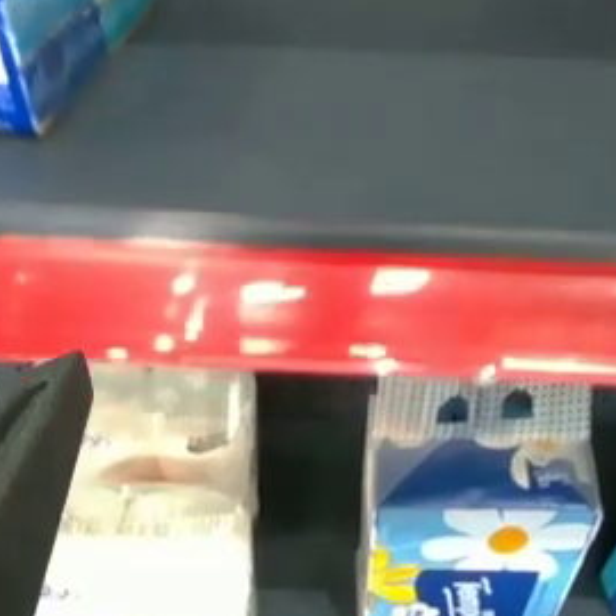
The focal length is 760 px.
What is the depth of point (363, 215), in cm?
25.3
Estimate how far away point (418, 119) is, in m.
0.30
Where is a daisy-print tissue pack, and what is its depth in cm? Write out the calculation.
Pixel: (482, 505)
Edges: (366, 516), (596, 526)
Span in the image = sqrt((596 - 366)^2 + (526 - 516)^2) = 230 px
True span: about 13.7 cm
Depth = focal length * true span / span in the image = 760 * 13.7 / 230 = 45.3 cm
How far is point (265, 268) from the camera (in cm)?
23.9
